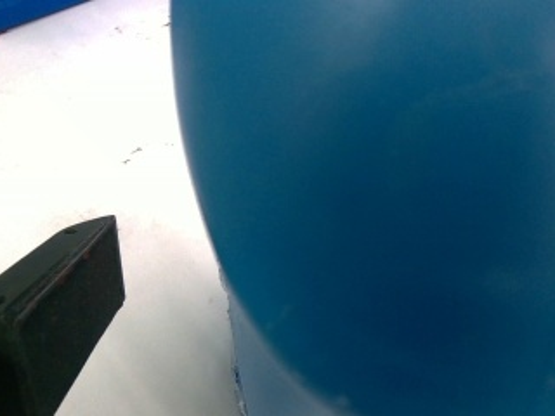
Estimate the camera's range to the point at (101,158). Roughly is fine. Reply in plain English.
The range from the camera to the point at (101,158) is 227 millimeters.
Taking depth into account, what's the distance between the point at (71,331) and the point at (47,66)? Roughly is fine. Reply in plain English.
The distance from the point at (71,331) to the point at (47,66) is 268 millimeters.
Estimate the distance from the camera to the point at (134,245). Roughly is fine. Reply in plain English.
In this image, the depth of the point at (134,245) is roughly 194 millimeters.
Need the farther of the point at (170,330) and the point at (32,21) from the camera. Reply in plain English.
Looking at the point at (170,330) and the point at (32,21), the one further back is the point at (32,21).
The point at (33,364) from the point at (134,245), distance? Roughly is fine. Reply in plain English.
The point at (33,364) and the point at (134,245) are 132 millimeters apart.
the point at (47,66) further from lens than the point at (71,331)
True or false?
true
